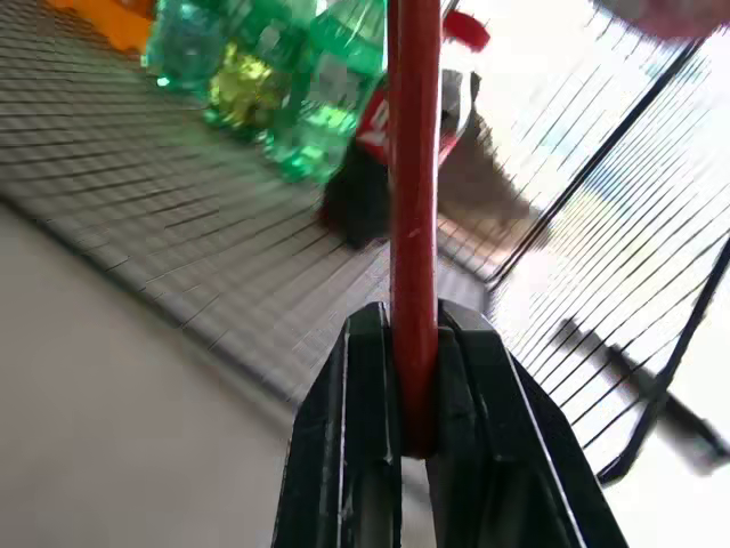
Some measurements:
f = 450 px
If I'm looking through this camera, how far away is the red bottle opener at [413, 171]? Around 7.0 centimeters.
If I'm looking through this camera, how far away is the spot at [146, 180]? Around 25.7 centimeters.
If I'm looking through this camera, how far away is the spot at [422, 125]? Around 7.0 centimeters.
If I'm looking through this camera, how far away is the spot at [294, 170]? Around 34.2 centimeters.
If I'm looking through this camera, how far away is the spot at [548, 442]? Around 6.2 centimeters.
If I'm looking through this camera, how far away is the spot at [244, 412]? Around 17.4 centimeters.
